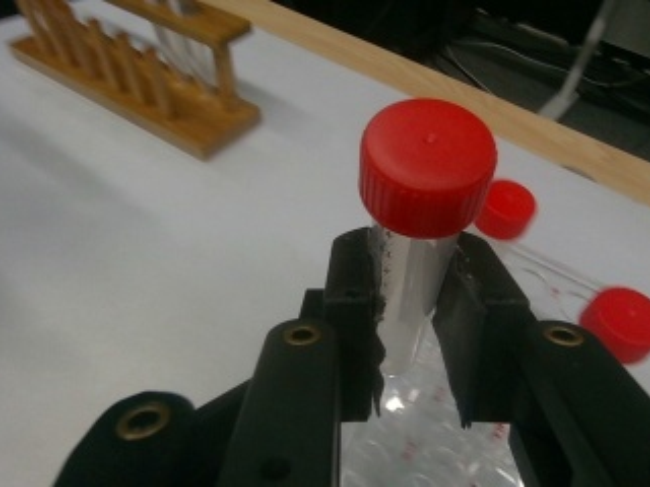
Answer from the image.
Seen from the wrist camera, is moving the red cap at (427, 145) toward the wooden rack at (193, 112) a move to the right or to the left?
Left
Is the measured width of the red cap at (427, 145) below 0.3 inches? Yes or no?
No
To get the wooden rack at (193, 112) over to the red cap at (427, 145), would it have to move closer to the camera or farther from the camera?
Closer
